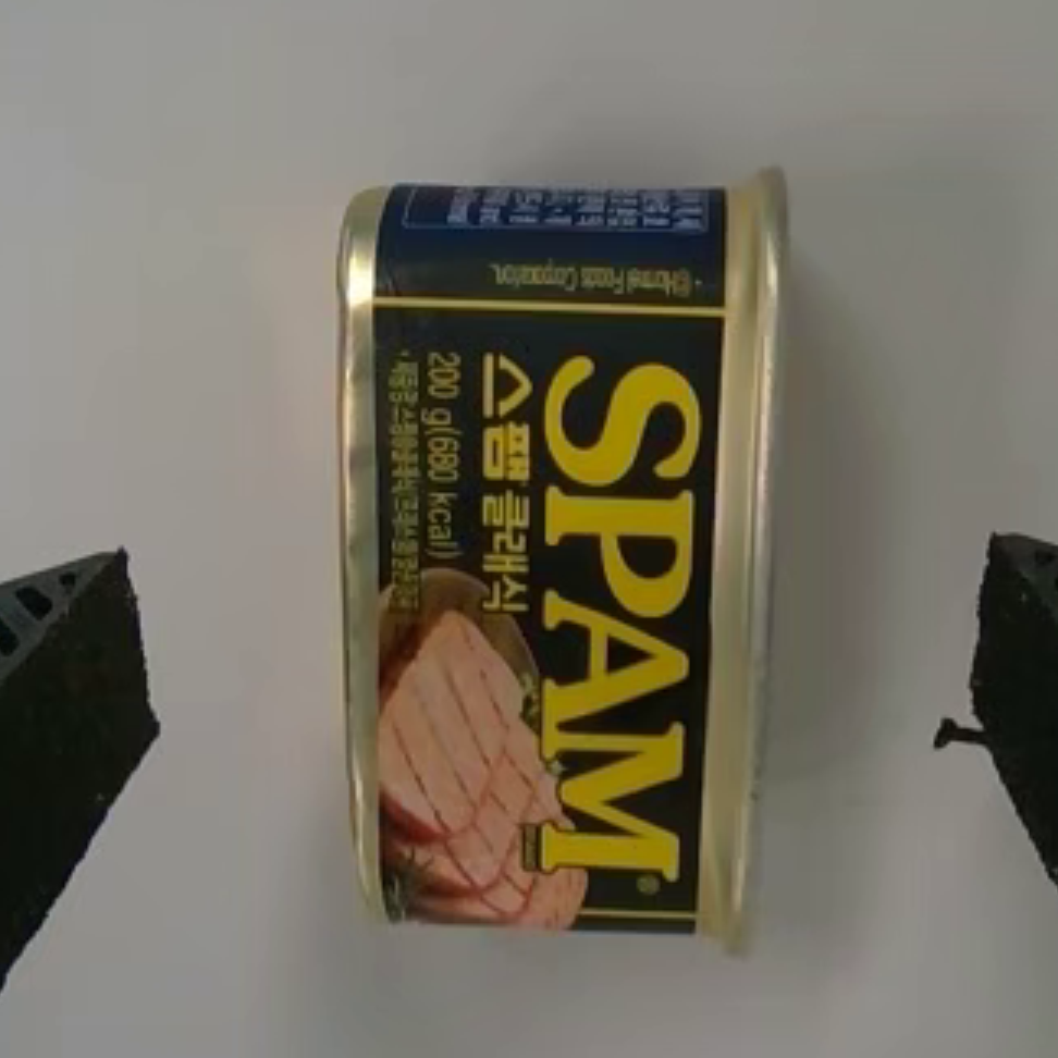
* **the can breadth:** 5.1 cm
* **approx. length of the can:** 9.1 cm
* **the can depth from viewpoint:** 14.7 cm
